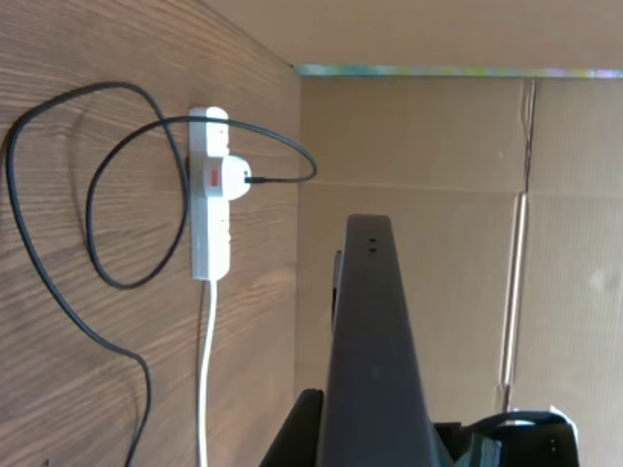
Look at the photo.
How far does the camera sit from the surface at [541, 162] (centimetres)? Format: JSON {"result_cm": 89.0}
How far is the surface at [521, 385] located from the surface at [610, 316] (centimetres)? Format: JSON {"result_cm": 21.2}
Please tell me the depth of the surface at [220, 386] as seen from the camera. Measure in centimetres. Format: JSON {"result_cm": 70.2}
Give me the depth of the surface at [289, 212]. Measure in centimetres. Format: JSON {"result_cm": 96.3}
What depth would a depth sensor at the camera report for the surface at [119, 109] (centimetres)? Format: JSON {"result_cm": 46.3}
